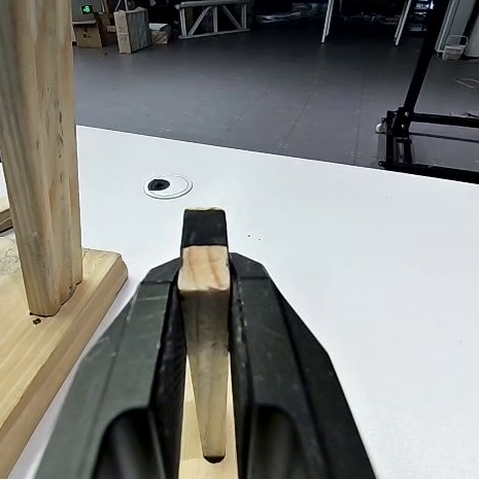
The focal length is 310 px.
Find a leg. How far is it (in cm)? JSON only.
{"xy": [30, 72], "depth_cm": 12.0}
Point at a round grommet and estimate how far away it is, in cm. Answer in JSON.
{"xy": [165, 185], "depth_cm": 34.0}
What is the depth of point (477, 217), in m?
0.272
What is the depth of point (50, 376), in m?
0.175
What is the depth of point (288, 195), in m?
0.312
